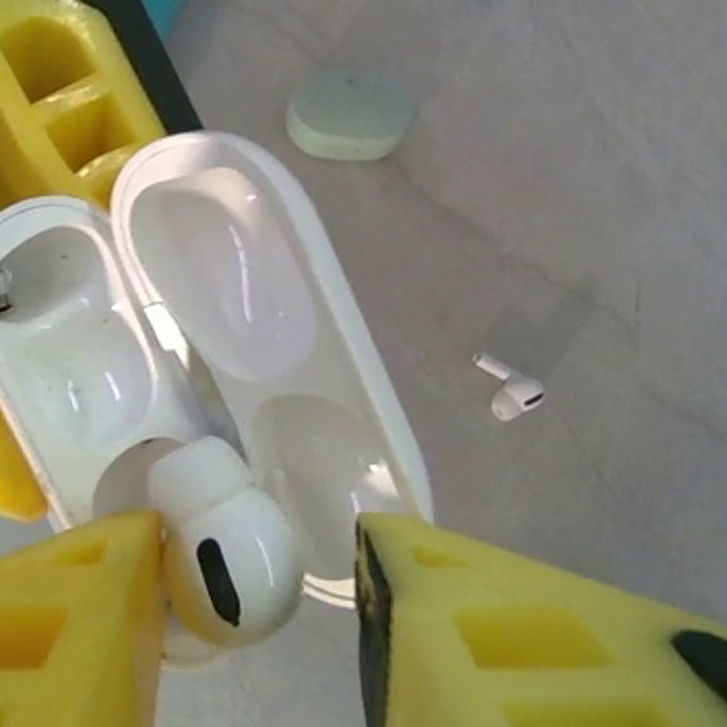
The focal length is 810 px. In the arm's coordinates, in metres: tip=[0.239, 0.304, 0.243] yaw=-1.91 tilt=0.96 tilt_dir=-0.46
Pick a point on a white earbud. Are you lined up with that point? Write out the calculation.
White earbud: pixel (234, 569)
Going straight down, the gripper lands at: (257, 556)
Offset right in the picture ≈ -0.002 m
Offset up in the picture ≈ -0.002 m
Picture right, in the arm's axes = (cos(yaw), sin(yaw)) = (cos(-1.91), sin(-1.91)) = (-0.333, -0.943)
Picture up, in the arm's axes = (-sin(yaw), cos(yaw)) = (0.943, -0.333)
Move = offset right × picture right + offset up × picture up = -0.002 × (-0.333, -0.943) + (-0.002) × (0.943, -0.333) = (-0.001, 0.003) m
Target = tip + move = (0.239, 0.304) + (-0.001, 0.003) = (0.238, 0.307) m
Distance to move = √((-0.001)² + 0.003²) = 0.003 m
Lined up (within 0.02 m)? 0.003 < 0.02, so yes
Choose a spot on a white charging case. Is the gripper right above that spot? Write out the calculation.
White charging case: pixel (178, 319)
Going straight down, the gripper lands at: (257, 556)
Offset right in the picture ≈ -0.011 m
Offset up in the picture ≈ 0.024 m
Picture right, in the arm's axes = (cos(yaw), sin(yaw)) = (cos(-1.91), sin(-1.91)) = (-0.333, -0.943)
Picture up, in the arm's axes = (-sin(yaw), cos(yaw)) = (0.943, -0.333)
Move = offset right × picture right + offset up × picture up = -0.011 × (-0.333, -0.943) + 0.024 × (0.943, -0.333) = (0.026, 0.002) m
Target = tip + move = (0.239, 0.304) + (0.026, 0.002) = (0.265, 0.306) m
Distance to move = √(0.026² + 0.002²) = 0.026 m
Lined up (within 0.02 m)? 0.026 ≥ 0.02, so no
